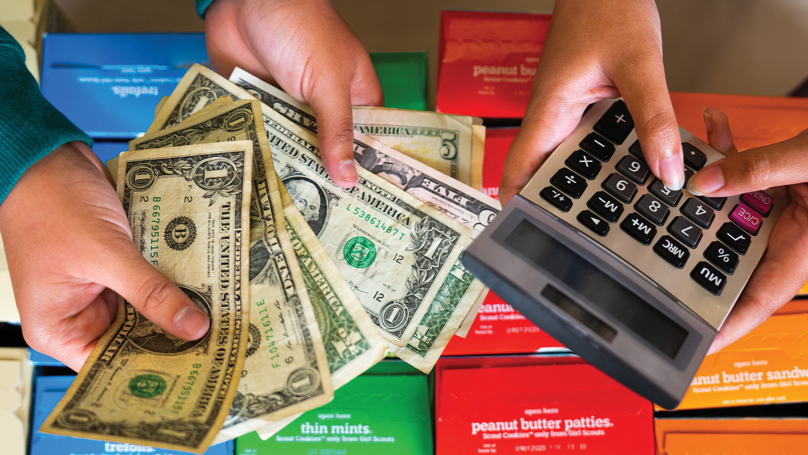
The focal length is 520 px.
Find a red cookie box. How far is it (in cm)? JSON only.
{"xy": [537, 409], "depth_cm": 32.5}
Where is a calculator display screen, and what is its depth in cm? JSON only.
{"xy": [597, 287], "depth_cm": 22.4}
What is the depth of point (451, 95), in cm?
36.7
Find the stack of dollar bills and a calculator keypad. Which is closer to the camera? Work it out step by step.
Stack of dollar bills: pixel (280, 262), depth ≈ 28.9 cm
Calculator keypad: pixel (654, 206), depth ≈ 24.7 cm
Comparison: 24.7 < 28.9
Answer: calculator keypad
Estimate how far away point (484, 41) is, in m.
0.373
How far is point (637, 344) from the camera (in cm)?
21.7
